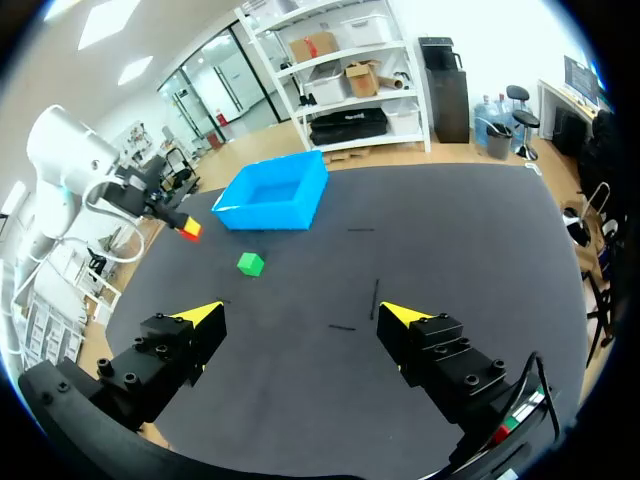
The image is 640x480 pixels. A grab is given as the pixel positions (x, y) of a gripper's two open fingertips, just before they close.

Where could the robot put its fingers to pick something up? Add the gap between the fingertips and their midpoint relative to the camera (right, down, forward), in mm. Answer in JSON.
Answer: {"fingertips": [[242, 285], [261, 250]], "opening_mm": 78, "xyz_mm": [-103, 62, 374]}

